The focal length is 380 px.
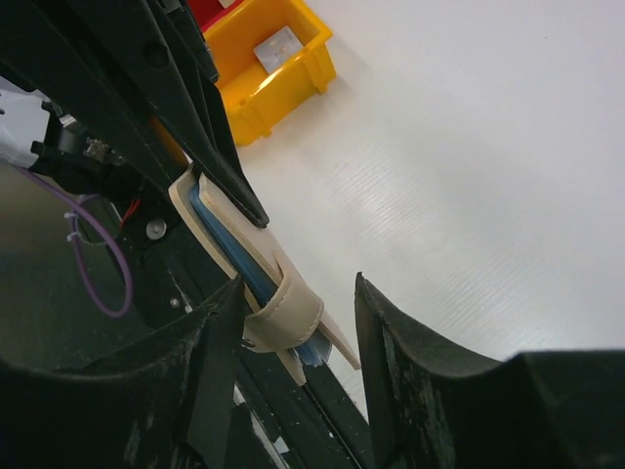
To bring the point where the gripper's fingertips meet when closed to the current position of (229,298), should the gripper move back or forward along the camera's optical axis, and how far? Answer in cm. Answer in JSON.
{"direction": "back", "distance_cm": 2.9}

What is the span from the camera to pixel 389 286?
404 mm

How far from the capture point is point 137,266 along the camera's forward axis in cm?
49.7

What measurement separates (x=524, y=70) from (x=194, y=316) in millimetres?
460

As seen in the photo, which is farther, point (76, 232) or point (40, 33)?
point (76, 232)

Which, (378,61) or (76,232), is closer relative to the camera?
(378,61)

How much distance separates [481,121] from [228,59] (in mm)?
320

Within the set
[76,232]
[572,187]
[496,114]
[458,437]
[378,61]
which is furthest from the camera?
[76,232]

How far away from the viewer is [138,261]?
0.498 meters

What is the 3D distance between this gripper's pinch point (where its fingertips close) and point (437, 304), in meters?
0.275

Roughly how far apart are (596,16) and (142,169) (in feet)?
1.656

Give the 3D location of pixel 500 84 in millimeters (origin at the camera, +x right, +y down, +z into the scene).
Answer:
(206, -169, 423)

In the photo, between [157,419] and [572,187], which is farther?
[572,187]

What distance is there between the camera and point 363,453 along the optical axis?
374mm

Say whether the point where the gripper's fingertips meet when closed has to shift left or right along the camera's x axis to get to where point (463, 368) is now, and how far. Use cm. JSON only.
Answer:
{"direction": "right", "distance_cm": 3.1}

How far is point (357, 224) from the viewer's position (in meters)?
0.430

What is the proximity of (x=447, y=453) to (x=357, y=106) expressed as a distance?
1.484 ft

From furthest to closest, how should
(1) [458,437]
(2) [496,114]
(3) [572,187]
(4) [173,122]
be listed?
(2) [496,114] > (3) [572,187] > (4) [173,122] > (1) [458,437]

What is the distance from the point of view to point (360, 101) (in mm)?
466

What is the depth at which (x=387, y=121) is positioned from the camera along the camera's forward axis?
45.0 centimetres

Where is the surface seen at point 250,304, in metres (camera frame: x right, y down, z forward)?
(-0.026, 0.027, 0.152)

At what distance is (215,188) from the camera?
154mm

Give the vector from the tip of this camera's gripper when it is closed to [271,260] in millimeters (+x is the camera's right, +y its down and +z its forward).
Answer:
(-11, -10, 6)

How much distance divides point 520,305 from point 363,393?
6.90 inches

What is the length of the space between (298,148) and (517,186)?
0.250 meters

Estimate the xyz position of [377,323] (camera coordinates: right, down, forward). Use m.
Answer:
(0.016, 0.022, 0.097)

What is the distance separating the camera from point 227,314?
0.114 metres
